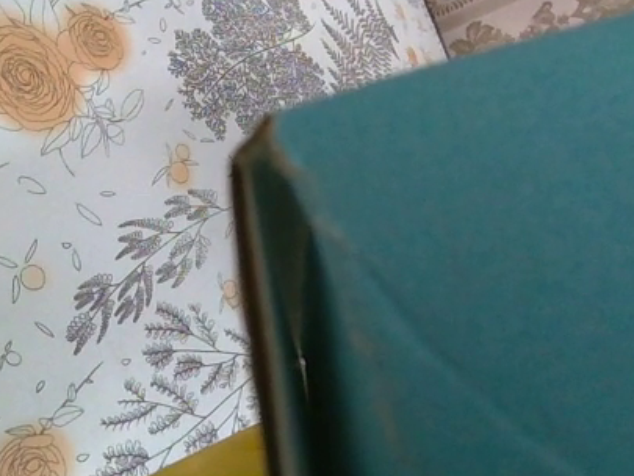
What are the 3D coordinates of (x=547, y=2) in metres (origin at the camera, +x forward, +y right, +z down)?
(0.618, 0.238, -0.243)

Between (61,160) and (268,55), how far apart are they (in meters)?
0.17

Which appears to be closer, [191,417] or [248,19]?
[191,417]

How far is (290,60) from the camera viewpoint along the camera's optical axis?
0.38 meters

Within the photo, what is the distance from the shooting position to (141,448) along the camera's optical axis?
0.774ft

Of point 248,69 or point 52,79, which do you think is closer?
point 52,79

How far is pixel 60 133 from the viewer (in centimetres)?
23.6

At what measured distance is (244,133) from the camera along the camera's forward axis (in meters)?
0.33

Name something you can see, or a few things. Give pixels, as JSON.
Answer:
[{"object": "box", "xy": [564, 281]}]

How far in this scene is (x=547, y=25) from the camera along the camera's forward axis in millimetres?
629

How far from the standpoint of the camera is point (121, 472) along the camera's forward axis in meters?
0.23

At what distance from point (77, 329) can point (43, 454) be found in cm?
4.4

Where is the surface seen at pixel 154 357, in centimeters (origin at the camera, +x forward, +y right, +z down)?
(25.0, -6.6, 4.9)

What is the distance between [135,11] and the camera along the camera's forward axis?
283 millimetres

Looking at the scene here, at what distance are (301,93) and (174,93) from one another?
11.2 cm

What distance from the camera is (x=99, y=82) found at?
257mm
